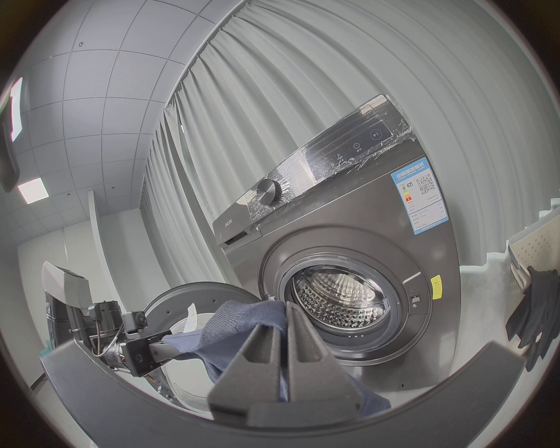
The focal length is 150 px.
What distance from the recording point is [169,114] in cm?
142.3

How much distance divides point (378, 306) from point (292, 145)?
3.209 ft

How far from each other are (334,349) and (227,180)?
1.261m

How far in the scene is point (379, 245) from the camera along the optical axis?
0.827 ft

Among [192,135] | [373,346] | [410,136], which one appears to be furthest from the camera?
[192,135]

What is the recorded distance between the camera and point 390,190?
0.215 m

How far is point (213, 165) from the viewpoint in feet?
4.029

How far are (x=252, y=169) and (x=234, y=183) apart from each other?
0.697 feet

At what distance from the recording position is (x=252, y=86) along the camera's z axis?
90.7cm

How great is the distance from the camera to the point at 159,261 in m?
3.156

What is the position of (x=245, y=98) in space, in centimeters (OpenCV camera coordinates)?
(-25.4, -91.0, 89.2)

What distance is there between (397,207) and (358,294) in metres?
0.523

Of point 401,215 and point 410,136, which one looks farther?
point 401,215

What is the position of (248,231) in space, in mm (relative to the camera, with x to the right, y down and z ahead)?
(-89, 23, 411)

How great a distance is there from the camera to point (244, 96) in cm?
89.5

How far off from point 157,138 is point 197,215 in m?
1.522

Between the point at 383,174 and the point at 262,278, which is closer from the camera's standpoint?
the point at 383,174

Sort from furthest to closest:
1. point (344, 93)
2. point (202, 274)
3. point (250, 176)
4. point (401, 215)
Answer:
point (202, 274)
point (250, 176)
point (344, 93)
point (401, 215)

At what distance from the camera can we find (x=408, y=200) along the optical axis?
20.2 centimetres

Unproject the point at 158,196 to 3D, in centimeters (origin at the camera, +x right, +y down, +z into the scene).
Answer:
(-192.4, -42.1, 196.4)

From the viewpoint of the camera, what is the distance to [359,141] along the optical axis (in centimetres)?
21.6

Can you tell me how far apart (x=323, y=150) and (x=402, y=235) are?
207mm

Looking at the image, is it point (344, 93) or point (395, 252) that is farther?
point (344, 93)
